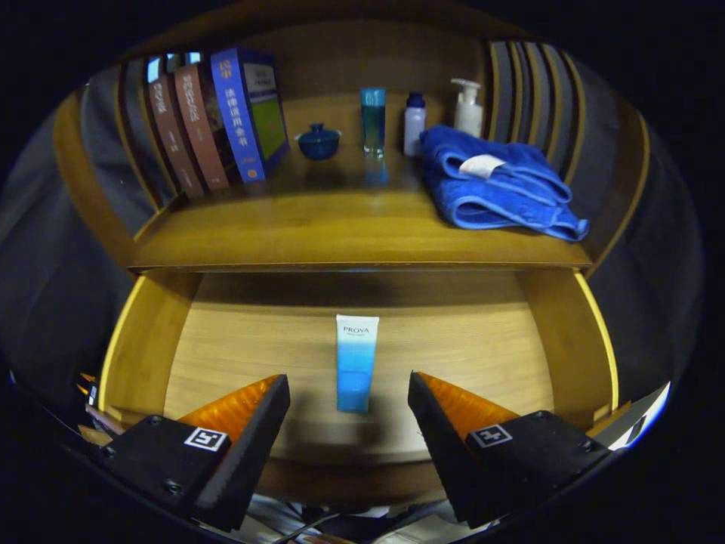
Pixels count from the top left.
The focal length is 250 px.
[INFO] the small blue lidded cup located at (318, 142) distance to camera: 317mm.
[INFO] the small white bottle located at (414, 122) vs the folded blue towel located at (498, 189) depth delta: 116mm.
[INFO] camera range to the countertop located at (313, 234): 223mm.
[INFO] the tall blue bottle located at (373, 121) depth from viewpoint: 315mm.
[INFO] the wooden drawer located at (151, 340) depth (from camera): 206mm.
